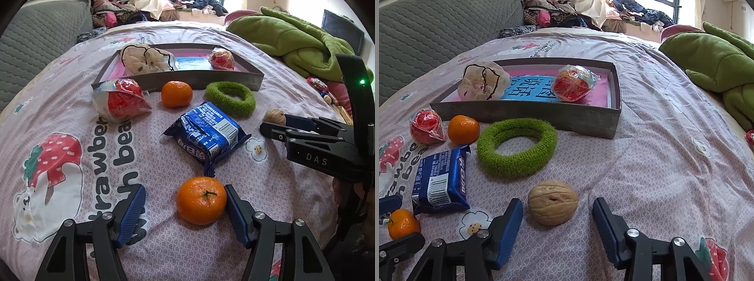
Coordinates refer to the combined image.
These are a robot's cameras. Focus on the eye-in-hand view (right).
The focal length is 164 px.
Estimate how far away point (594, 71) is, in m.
0.311
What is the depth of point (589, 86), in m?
0.199
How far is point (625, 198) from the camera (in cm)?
12.2
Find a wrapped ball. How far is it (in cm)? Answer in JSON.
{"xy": [573, 84], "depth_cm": 18.7}
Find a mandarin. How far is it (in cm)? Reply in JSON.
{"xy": [464, 129], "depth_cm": 15.6}
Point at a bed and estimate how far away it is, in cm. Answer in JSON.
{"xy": [654, 159], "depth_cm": 15.0}
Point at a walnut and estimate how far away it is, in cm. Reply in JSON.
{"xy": [553, 202], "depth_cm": 10.2}
